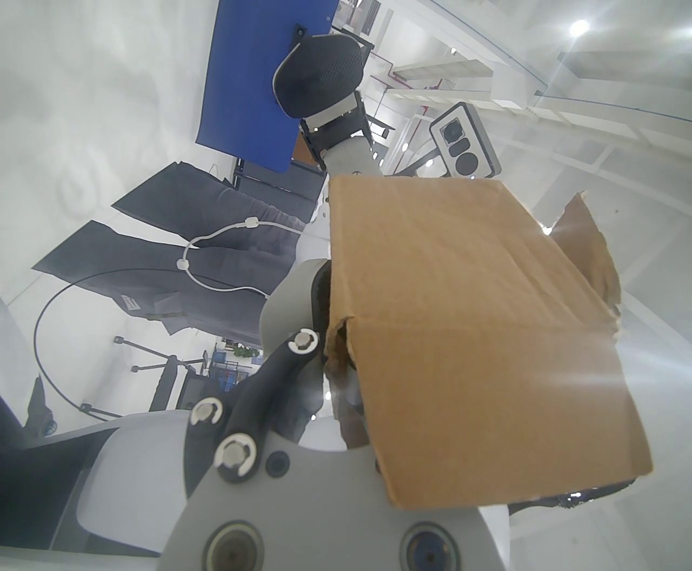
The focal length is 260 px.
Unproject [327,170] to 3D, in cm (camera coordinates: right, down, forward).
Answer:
(-0.7, -9.4, 20.9)

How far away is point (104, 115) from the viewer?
21.6 cm

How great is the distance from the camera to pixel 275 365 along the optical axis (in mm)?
76

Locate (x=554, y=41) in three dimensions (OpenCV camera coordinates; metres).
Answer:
(4.053, -4.519, 4.225)

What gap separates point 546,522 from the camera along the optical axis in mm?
3334

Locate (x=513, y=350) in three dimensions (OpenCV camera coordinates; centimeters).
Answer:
(4.8, 1.8, 6.9)

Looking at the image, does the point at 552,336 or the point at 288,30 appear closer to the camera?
the point at 552,336

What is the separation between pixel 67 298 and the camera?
1.226 metres

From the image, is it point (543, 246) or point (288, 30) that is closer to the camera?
point (543, 246)

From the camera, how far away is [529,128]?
5.319 meters

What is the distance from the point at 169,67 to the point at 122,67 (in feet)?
0.362

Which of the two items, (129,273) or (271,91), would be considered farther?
(129,273)

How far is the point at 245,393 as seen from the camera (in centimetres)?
7.1

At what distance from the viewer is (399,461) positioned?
5.5cm

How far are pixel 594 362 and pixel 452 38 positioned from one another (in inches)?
273.88

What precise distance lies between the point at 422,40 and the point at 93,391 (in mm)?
8184

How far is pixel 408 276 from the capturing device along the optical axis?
8.3 cm

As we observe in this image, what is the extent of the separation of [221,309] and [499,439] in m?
0.681

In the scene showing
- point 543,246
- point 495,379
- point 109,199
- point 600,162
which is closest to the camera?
point 495,379

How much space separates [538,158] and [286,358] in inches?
280.10

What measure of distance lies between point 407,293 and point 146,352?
2.811 meters

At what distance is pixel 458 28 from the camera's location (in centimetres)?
445.7

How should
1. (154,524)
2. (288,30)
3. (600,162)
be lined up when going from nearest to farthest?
(154,524) → (288,30) → (600,162)
